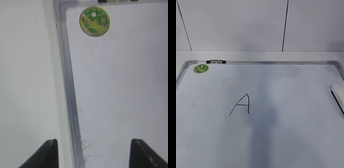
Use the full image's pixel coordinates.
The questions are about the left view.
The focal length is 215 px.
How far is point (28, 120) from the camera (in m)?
0.360
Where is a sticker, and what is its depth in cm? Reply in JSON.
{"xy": [95, 20], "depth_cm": 38.4}
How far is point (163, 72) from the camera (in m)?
0.394
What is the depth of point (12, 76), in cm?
36.3
